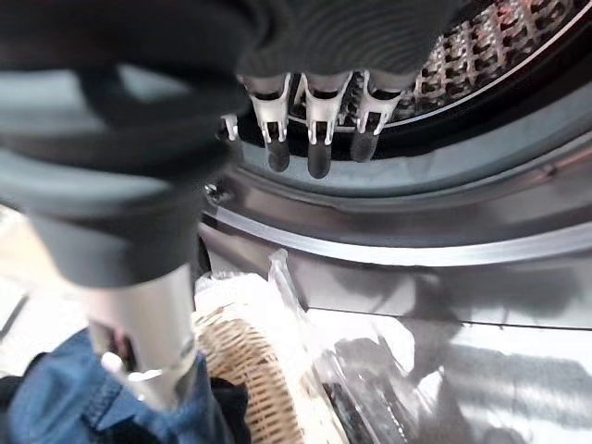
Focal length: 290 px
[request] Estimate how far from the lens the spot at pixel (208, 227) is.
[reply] About 354 mm.
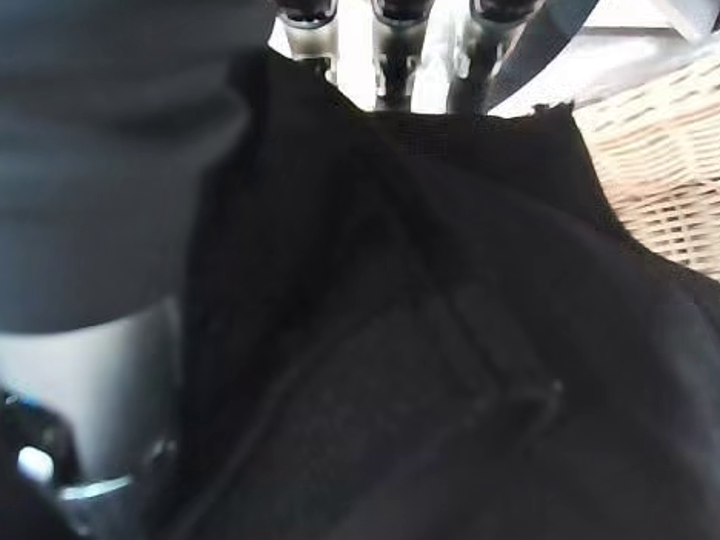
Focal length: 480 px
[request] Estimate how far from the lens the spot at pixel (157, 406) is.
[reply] About 69 mm.
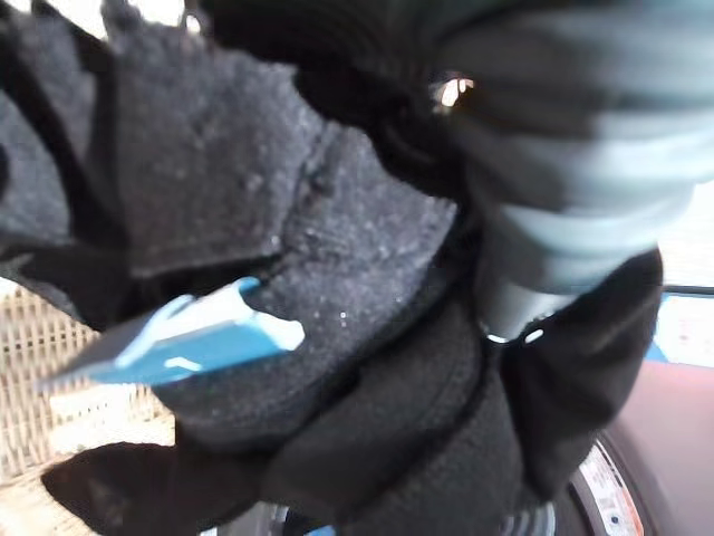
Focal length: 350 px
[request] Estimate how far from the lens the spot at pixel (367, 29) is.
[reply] About 67 mm.
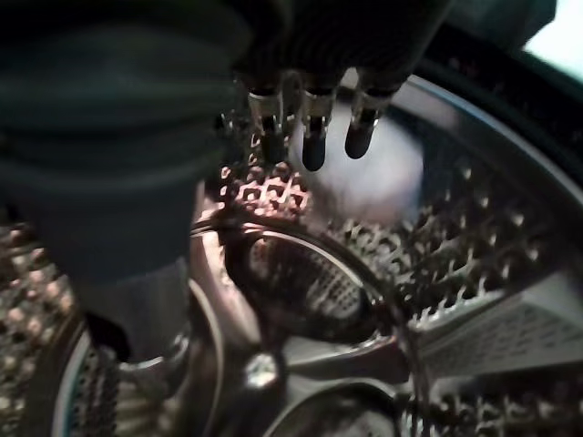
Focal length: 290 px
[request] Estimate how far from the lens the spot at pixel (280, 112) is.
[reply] About 142 mm.
